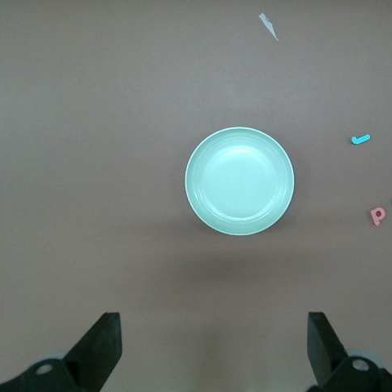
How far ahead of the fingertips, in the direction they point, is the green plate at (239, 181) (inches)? 17.2 in
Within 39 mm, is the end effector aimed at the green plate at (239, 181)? No
